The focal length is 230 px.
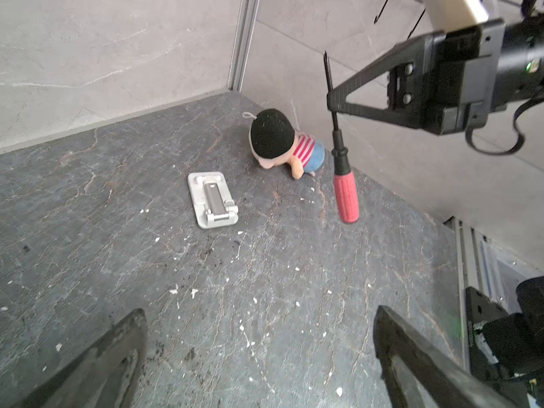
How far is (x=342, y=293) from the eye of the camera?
362mm

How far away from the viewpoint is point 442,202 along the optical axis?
1.971 ft

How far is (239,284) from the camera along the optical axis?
0.317 metres

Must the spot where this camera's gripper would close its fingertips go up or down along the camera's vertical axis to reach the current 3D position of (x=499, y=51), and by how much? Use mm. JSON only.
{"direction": "up", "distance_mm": 142}

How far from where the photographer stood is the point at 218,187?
39.6 cm

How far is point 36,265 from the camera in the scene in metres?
0.253

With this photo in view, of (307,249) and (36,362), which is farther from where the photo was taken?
(307,249)

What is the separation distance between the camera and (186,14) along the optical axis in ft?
1.543

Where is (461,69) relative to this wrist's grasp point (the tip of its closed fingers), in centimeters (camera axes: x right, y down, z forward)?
(13.2, -13.1, 6.0)

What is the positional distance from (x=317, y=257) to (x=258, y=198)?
14.6 centimetres

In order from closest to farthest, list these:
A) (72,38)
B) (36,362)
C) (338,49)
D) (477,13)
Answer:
(477,13)
(36,362)
(72,38)
(338,49)

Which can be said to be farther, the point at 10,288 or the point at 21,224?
the point at 21,224

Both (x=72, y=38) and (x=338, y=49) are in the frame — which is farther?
(x=338, y=49)

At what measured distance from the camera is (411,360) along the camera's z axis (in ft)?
0.250

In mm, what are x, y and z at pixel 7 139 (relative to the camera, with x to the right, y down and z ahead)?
(-432, -98, 347)

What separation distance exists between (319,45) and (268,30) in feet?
0.487

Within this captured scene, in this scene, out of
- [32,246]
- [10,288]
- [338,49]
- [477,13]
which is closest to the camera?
[477,13]

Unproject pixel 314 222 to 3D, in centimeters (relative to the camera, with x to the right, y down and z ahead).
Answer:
(8.0, 3.2, 44.2)

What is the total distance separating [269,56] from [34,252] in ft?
2.095

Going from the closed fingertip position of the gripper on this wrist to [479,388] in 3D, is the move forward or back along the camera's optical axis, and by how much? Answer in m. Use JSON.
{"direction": "back", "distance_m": 0.035}

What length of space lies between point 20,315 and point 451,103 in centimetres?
42.3

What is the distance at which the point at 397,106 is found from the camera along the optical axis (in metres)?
0.196

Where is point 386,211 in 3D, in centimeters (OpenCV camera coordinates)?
(25.7, 1.5, 53.3)

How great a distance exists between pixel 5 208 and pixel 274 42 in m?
0.635

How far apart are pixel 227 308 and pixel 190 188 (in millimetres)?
192

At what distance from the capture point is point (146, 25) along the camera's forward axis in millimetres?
422

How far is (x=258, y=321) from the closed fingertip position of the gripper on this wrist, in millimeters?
219
